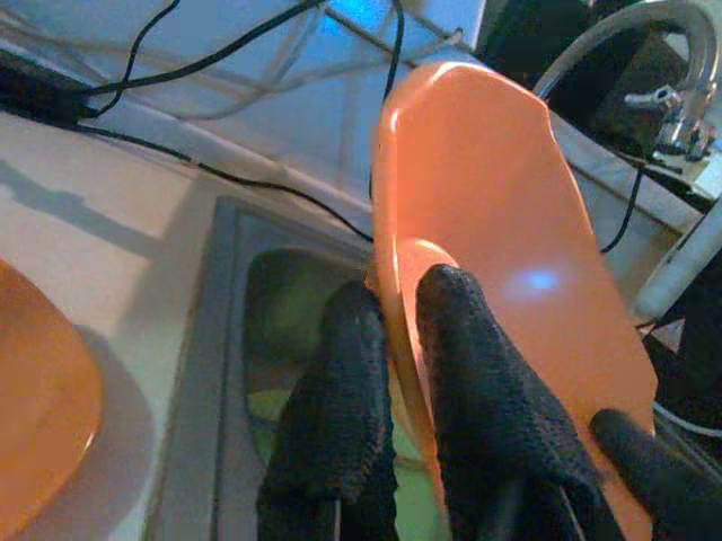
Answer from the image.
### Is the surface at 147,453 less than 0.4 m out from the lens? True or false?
True

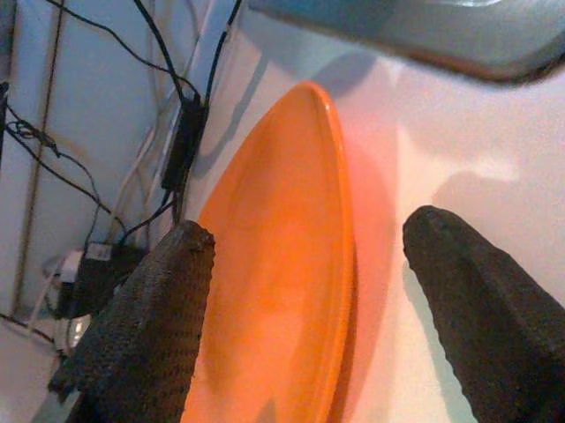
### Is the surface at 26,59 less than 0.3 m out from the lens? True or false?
False

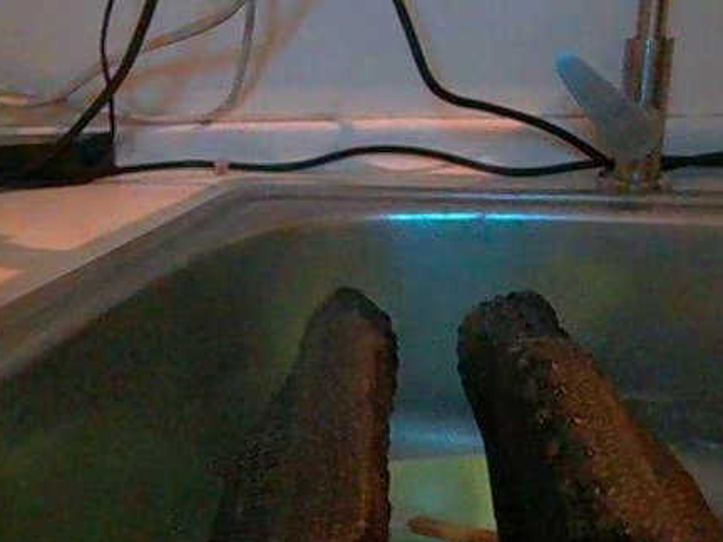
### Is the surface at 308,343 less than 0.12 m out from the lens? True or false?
True

